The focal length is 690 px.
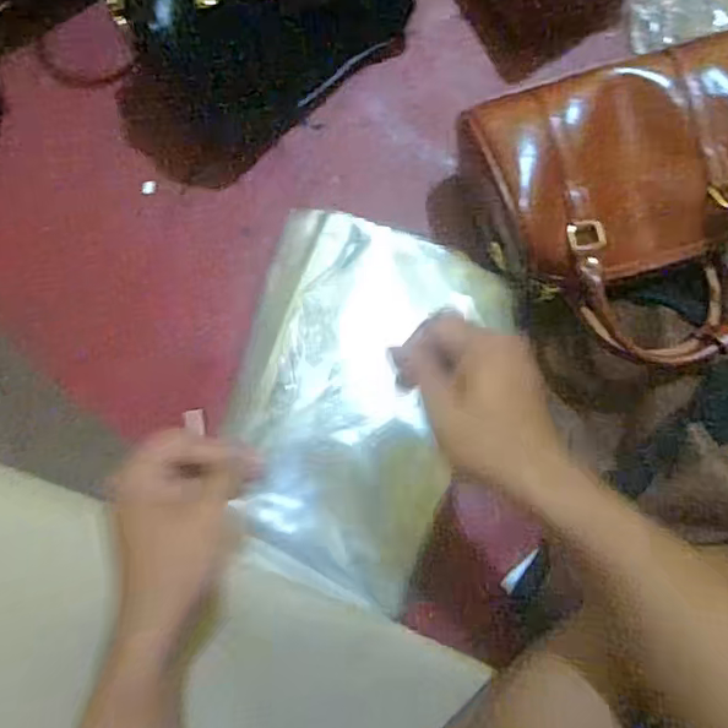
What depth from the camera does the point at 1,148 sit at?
2.082ft

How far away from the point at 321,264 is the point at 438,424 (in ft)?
0.756

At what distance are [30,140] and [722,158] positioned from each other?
579 millimetres

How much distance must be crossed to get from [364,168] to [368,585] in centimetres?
37.4

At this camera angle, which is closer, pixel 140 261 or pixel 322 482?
pixel 322 482

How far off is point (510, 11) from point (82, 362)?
1.708 feet

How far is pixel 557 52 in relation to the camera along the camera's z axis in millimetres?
648

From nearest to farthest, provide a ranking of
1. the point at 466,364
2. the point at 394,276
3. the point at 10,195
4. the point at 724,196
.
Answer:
the point at 466,364, the point at 724,196, the point at 394,276, the point at 10,195

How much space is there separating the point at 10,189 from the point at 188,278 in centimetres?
18.2

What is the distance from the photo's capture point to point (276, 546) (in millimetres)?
566

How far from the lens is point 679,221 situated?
49.9 centimetres

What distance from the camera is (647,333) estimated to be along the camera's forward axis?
1.784ft

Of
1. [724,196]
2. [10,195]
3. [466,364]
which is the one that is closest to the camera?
[466,364]

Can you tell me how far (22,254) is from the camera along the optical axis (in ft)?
2.137

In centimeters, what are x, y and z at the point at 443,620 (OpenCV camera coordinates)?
(6.6, 21.5, 58.3)

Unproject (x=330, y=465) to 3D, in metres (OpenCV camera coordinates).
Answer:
(-0.028, 0.084, 0.574)

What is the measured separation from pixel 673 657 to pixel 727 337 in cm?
23.2

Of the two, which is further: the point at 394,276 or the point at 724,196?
the point at 394,276

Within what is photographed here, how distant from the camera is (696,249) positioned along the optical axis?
0.498 m

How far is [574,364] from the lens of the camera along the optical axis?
1.866ft

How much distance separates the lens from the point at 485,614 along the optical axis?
581 mm

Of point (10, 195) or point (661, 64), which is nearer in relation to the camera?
point (661, 64)

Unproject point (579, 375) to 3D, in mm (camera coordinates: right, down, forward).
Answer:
(177, 10, 569)
